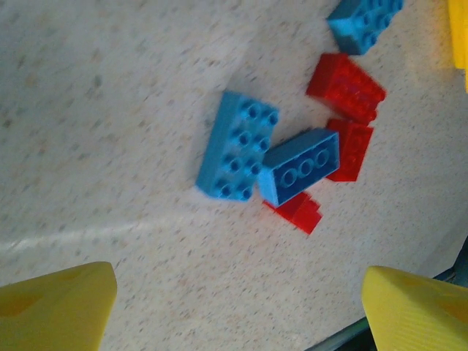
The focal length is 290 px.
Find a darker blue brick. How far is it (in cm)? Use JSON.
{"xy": [300, 167], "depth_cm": 19.8}
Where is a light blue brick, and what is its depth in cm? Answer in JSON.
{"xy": [238, 145], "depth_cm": 16.3}
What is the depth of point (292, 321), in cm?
31.6
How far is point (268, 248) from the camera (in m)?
0.247
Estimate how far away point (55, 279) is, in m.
0.076
